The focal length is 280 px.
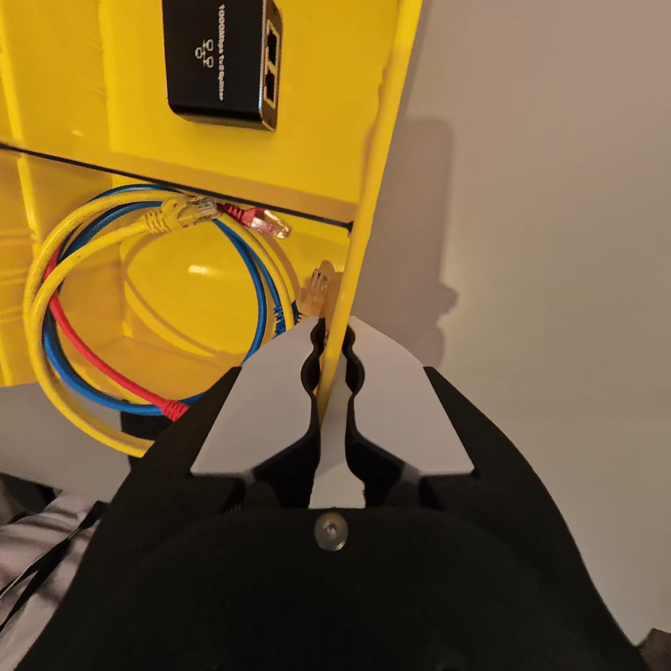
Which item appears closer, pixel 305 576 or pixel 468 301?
pixel 305 576

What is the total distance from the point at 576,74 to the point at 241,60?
161 mm

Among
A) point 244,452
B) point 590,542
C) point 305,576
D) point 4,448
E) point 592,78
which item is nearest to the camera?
point 305,576

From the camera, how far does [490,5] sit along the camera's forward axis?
13.5 cm

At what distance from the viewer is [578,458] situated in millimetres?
197

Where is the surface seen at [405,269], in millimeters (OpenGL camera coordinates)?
(45, 43, -182)

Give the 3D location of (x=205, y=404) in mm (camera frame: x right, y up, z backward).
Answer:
(-37, -20, -81)

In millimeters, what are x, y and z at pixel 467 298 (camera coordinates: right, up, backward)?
(84, 24, -180)

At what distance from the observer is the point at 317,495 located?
0.262 m

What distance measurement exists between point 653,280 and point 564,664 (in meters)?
0.202

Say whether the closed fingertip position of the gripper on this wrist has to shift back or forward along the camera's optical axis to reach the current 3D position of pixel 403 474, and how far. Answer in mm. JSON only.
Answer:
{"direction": "back", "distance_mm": 81}

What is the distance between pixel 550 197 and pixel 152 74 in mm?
240

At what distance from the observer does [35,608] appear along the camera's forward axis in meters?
0.325

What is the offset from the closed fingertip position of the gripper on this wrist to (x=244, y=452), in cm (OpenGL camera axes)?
(-2.0, -3.5, 7.7)

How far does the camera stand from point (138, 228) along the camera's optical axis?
0.159m

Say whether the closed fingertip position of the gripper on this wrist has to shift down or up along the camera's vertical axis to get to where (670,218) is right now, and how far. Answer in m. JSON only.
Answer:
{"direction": "up", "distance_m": 0.054}

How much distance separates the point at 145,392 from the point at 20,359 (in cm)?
8.3

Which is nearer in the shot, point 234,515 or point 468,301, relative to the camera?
point 234,515

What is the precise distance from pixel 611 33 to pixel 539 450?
0.234m

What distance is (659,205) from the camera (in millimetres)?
145

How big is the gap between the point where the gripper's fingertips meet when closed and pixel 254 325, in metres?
0.088

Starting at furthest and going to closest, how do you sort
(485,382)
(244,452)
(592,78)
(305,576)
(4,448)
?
(4,448), (485,382), (592,78), (244,452), (305,576)

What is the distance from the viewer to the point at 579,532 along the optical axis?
216 millimetres

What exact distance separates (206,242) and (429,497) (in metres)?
0.198

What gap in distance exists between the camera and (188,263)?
0.661 feet

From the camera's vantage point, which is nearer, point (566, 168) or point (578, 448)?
point (566, 168)

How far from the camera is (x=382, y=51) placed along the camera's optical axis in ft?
0.476
